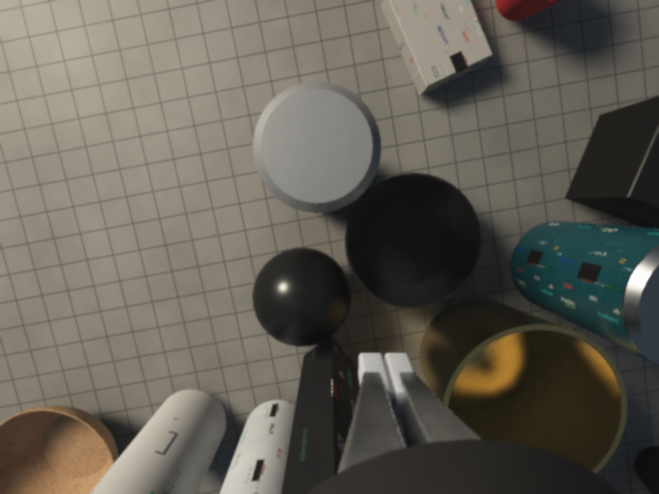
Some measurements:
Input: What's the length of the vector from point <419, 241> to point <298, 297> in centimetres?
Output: approximately 10.6 cm
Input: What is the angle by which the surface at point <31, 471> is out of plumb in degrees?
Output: approximately 41 degrees
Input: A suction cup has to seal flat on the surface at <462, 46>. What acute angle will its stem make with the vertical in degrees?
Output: approximately 0 degrees
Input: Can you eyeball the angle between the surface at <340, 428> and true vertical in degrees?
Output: approximately 0 degrees
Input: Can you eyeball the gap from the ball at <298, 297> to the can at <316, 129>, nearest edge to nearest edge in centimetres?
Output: approximately 2.7 cm
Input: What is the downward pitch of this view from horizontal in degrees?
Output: approximately 83 degrees
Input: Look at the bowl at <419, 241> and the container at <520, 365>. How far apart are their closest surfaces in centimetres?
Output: approximately 1.6 cm
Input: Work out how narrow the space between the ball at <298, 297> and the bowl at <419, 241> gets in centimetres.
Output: approximately 0.5 cm
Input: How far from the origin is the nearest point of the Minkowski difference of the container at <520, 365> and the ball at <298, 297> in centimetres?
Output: approximately 6.3 cm
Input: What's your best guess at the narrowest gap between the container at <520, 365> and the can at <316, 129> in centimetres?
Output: approximately 10.6 cm
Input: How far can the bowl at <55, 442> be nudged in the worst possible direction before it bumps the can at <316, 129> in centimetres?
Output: approximately 21.2 cm
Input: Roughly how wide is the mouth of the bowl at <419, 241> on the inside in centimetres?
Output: approximately 8.8 cm
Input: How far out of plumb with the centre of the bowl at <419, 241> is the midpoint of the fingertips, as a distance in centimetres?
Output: approximately 4.9 cm
